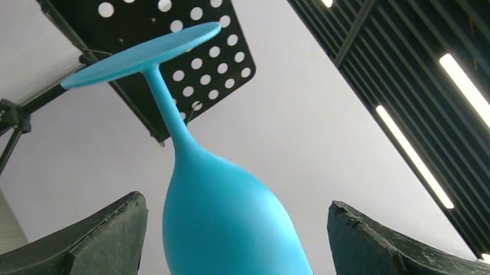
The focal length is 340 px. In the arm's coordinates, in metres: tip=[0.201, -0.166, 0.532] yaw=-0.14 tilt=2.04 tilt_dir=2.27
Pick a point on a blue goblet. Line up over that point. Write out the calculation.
Blue goblet: pixel (236, 260)
Spot straight below the gripper: (192, 234)
Gap right in the image ≈ 0.020 m
Gap up in the image ≈ 0.002 m
Image right, in the arm's axes = (cos(yaw), sin(yaw)) = (cos(-0.14), sin(-0.14)) = (0.990, -0.140)
Image up, in the arm's axes = (-sin(yaw), cos(yaw)) = (0.140, 0.990)
Move = gap right * image right + gap up * image up = 0.020 * (0.990, -0.140) + 0.002 * (0.140, 0.990) = (0.020, -0.001) m
Target = tip + move = (0.201, -0.166) + (0.020, -0.001) = (0.221, -0.167) m
Length of the move = sqrt(0.020^2 + (-0.001)^2) = 0.02002 m
Lined up to begin with (within 0.02 m)? 0.02002 >= 0.02, so no
